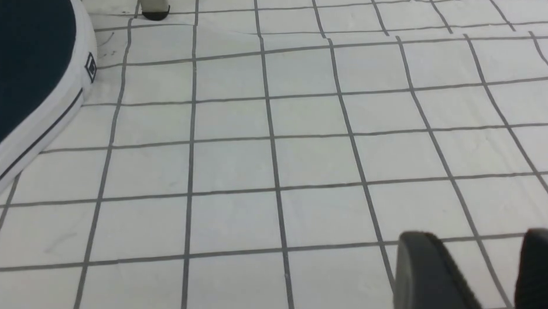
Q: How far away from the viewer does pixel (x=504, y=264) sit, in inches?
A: 10.8 in
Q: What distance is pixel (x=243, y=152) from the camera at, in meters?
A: 0.335 m
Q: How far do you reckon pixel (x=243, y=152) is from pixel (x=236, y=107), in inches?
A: 1.8 in
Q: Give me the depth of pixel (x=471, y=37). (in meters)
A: 0.425 m
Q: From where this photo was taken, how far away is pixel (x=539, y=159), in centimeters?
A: 32.7 cm
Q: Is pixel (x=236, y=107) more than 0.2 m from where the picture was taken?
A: yes
